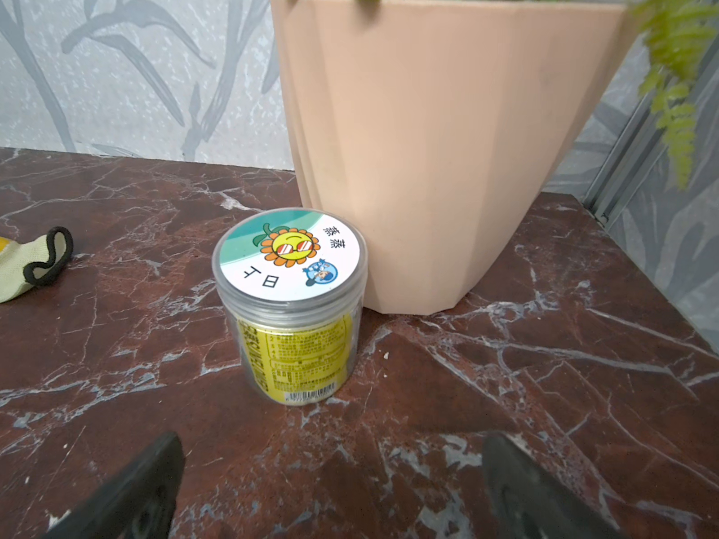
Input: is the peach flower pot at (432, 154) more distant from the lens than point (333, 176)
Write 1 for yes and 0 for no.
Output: 0
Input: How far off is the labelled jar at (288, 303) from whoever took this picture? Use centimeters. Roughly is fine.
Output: 14
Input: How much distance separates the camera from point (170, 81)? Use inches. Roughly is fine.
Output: 16
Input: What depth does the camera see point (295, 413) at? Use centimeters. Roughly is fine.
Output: 19
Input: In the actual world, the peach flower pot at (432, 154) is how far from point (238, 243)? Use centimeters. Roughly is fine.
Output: 11
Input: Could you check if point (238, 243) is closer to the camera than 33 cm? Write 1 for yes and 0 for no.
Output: 1
